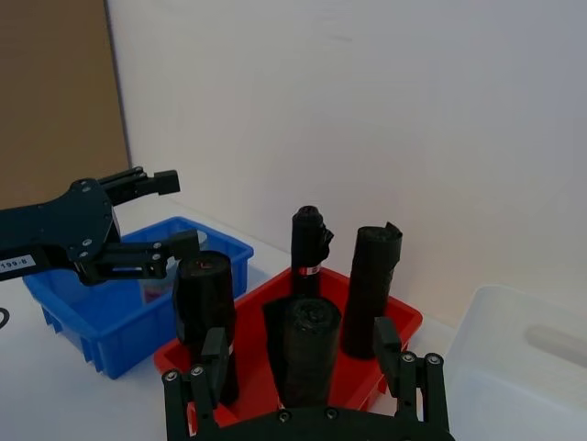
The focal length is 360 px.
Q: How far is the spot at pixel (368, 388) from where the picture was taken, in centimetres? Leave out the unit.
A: 32.2
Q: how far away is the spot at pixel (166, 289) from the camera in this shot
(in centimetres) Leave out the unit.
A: 45.9
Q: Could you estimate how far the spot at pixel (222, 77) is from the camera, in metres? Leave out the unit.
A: 0.624
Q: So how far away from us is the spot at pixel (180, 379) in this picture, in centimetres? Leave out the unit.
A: 13.5
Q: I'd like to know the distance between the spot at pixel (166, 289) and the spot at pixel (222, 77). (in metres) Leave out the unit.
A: 0.376
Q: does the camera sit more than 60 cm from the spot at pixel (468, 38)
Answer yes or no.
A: No
